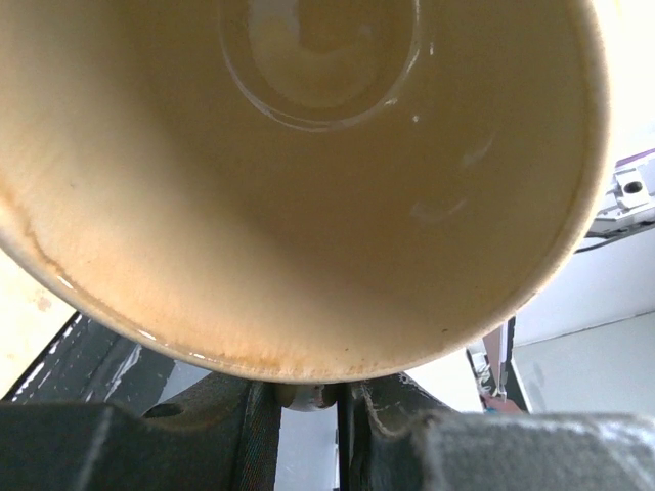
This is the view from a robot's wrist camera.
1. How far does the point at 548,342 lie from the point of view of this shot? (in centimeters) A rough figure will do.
Somewhere near 334 centimeters.
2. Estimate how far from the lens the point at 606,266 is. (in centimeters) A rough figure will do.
Somewhere near 295 centimeters.
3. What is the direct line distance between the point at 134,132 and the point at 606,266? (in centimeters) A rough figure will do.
Close to 346 centimeters.
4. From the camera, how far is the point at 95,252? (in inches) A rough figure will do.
It's roughly 3 inches from the lens.
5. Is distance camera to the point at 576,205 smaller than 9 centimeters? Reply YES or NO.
YES.
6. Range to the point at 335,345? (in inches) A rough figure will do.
It's about 3 inches away.
